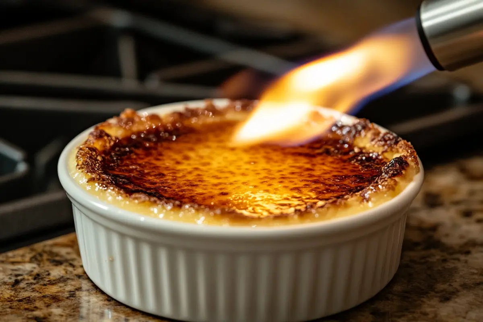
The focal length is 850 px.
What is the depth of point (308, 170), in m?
0.228
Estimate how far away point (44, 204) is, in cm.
23.8
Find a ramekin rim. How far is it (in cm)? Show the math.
Location: (231, 232)
Opposite edges: (60, 182), (405, 205)
Apparent span = sqrt((405 - 60)^2 + (205 - 182)^2) = 346 px
Real span: about 8.0 cm
Distance from the camera = focal length * real span / apparent span = 850 * 8.0 / 346 = 19.7 cm
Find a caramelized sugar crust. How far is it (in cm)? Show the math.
Location: (237, 171)
Opposite edges: (75, 156), (416, 171)
Apparent span = sqrt((416 - 75)^2 + (171 - 156)^2) = 341 px
Real span: about 9.2 cm
Distance from the camera = focal length * real span / apparent span = 850 * 9.2 / 341 = 22.9 cm
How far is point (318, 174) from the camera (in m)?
0.225
